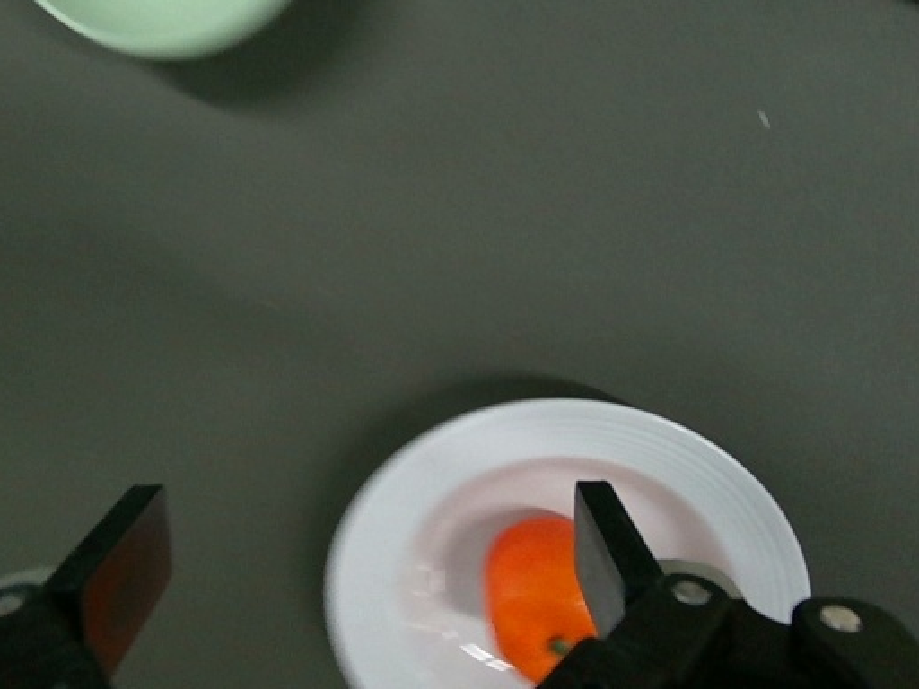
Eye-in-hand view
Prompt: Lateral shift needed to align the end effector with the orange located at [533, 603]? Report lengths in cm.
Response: right 6.2

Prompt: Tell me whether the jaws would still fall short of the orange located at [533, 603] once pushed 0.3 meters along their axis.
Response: no

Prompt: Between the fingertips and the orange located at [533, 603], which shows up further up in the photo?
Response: the fingertips

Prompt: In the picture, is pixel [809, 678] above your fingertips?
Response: no

